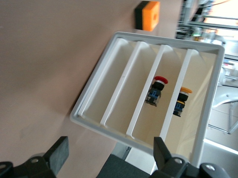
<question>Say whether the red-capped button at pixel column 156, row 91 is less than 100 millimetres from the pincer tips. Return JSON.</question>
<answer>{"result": false}</answer>
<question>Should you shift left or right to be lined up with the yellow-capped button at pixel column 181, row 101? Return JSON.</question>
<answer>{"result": "right"}</answer>
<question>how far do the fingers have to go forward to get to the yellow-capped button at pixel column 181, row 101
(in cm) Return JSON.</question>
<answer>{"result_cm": 20.9}</answer>
